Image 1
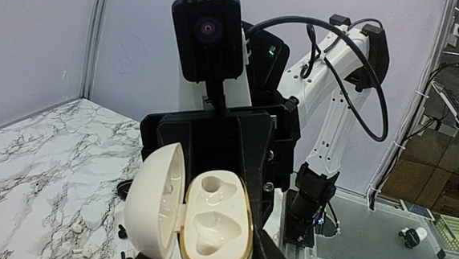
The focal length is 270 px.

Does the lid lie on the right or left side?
Left
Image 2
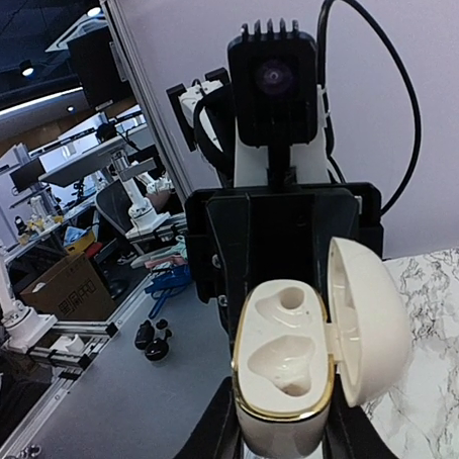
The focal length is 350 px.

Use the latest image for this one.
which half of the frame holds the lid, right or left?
Right
